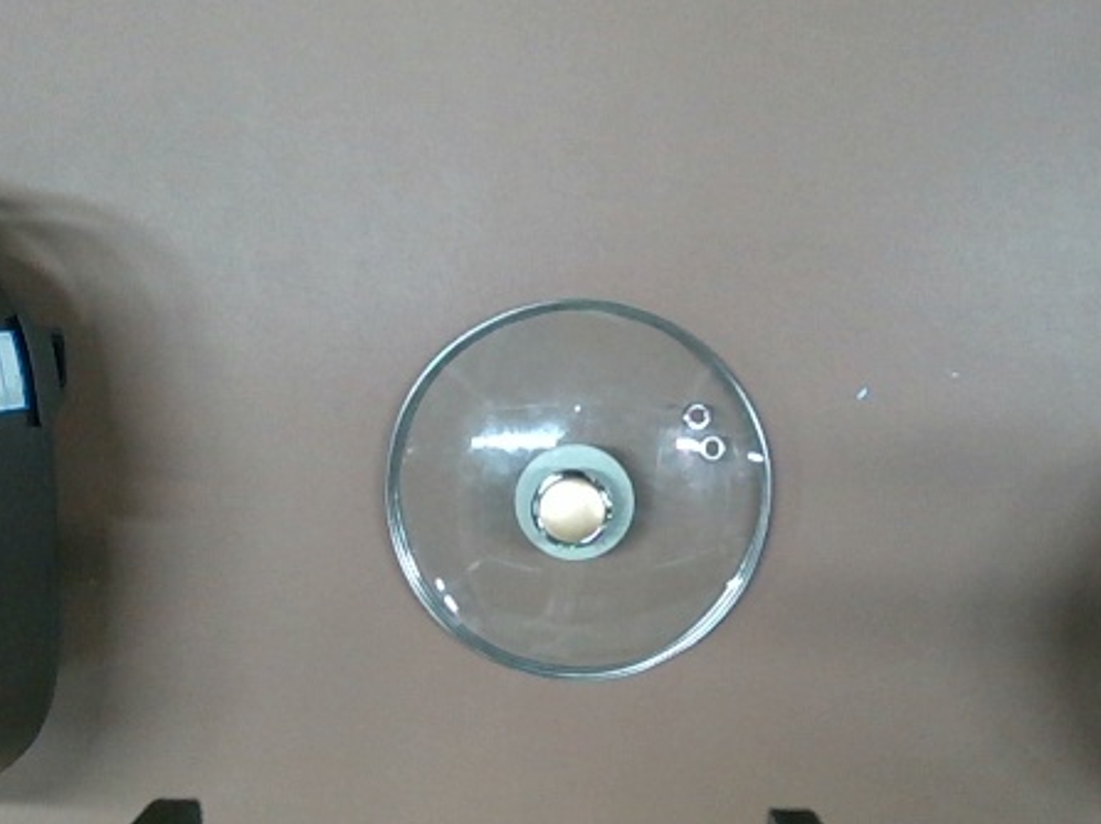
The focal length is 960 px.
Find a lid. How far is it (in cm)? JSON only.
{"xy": [576, 489], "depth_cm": 54.2}
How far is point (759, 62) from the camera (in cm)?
55.2
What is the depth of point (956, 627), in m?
0.60
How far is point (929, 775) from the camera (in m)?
0.62
